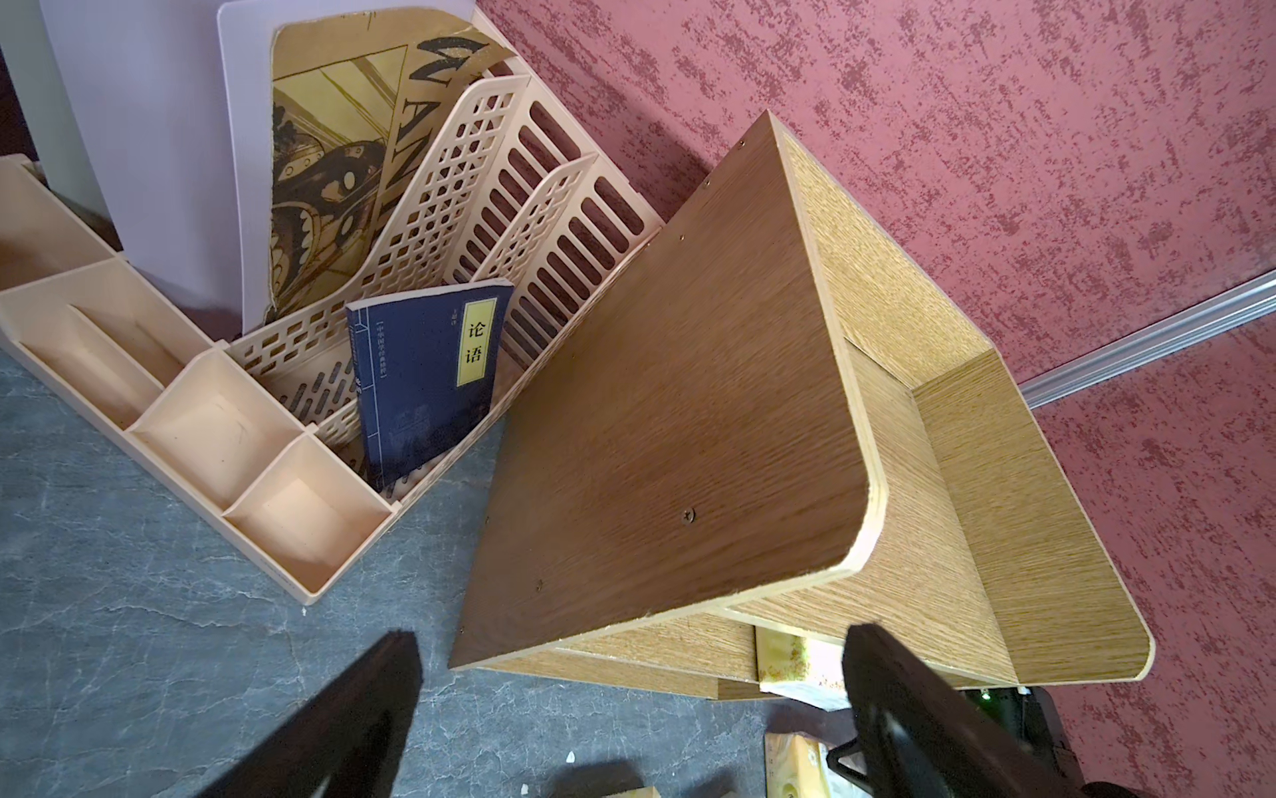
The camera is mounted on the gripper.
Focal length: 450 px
Query: Hey, how wide's the dark blue book?
1. 75.5 cm 2. 12.8 cm 3. 23.1 cm 4. 41.8 cm
Result: 2. 12.8 cm
Query: I'd like the distance from the camera to the lattice file holder.
1. 17.4 cm 2. 35.2 cm
Result: 2. 35.2 cm
Query: Distance of the dark blue book from the lens?
1. 36.3 cm 2. 75.3 cm
Result: 1. 36.3 cm
